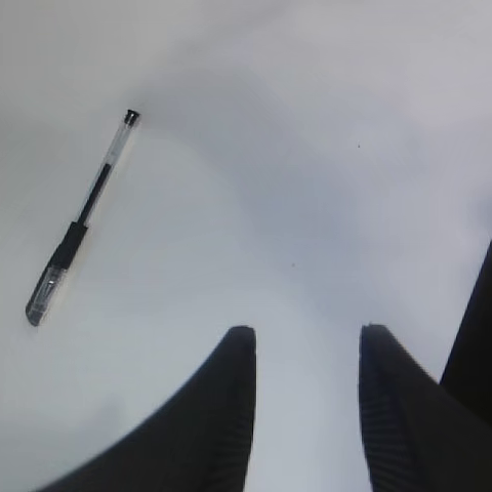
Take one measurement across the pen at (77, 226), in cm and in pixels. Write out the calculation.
Actual size ≈ 14.9 cm
Edges: (29, 321), (136, 112)
Size in pixels = √((136 − 29)² + (321 − 112)²) = 235 px
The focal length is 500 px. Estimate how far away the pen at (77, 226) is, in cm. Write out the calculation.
Distance = focal length × actual size / size in pixels = 500 × 14.9 / 235 = 31.7 cm
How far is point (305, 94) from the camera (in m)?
0.342
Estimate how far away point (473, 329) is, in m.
0.723
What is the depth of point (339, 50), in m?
0.347
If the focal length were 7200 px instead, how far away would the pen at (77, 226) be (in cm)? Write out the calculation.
Distance = focal length × actual size / size in pixels = 7200 × 14.9 / 235 = 456.5 cm
